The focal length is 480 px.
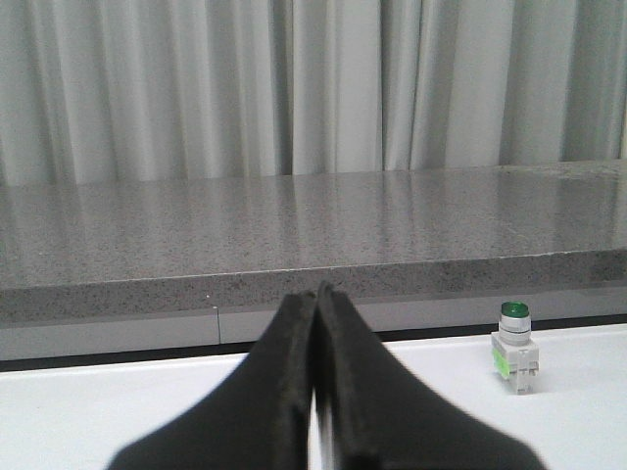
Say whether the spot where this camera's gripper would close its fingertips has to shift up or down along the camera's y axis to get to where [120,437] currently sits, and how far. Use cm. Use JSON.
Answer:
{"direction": "down", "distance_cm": 15.1}

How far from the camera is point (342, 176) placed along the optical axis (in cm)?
105.9

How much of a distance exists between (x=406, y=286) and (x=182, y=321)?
24.4 centimetres

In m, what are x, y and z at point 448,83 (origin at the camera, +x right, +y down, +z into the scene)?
(0.315, -0.310, 1.143)

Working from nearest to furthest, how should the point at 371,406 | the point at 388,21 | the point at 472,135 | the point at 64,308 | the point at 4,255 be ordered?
the point at 371,406
the point at 64,308
the point at 4,255
the point at 388,21
the point at 472,135

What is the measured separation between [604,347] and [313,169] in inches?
28.38

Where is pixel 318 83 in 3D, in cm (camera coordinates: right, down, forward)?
(1.1, -29.6, 108.7)

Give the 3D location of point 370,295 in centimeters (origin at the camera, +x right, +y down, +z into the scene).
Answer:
(6.2, 8.8, 52.8)

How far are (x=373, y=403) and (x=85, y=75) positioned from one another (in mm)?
1133

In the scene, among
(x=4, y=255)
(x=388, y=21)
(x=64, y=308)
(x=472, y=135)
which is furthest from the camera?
(x=472, y=135)

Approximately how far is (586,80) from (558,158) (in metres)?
0.19

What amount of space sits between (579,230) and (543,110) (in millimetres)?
662

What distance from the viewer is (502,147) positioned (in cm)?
118.9

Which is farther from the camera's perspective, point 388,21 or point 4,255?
point 388,21

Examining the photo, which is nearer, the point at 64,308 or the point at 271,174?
the point at 64,308

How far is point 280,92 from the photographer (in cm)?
108.4

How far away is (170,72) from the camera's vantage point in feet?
3.51

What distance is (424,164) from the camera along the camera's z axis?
1.16 m

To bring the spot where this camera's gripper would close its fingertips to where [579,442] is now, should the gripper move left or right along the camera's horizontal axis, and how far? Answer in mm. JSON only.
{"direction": "right", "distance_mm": 213}

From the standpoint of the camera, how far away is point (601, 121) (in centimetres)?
119.4

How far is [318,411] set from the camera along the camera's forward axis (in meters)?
0.11

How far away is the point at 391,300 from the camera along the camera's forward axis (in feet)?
1.75

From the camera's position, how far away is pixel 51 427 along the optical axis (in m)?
0.42

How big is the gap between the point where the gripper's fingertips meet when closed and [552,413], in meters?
0.39

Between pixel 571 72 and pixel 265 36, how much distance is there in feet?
2.36

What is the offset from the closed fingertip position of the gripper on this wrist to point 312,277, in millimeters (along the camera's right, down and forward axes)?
(-2, 34, 398)

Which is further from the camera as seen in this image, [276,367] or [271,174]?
[271,174]
